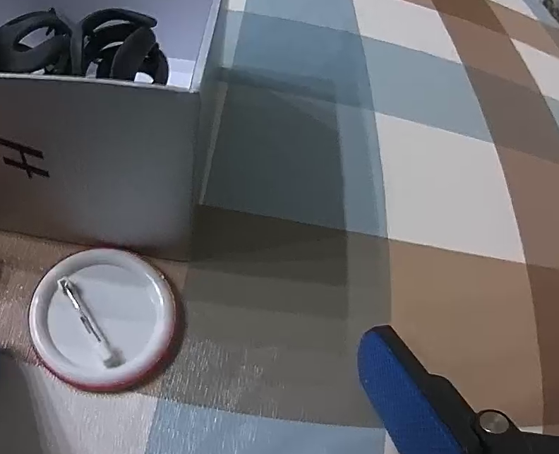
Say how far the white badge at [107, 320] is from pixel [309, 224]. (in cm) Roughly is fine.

Roughly 7cm in a straight line.

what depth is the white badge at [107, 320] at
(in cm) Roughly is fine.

Looks like 11cm.

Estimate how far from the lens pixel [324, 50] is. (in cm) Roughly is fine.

Pixel [324, 50] sits about 20cm away.

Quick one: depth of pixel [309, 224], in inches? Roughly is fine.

Approximately 6in.

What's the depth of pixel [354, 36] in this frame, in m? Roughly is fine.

Somewhere near 0.21m.

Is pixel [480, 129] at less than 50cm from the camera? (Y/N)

Y

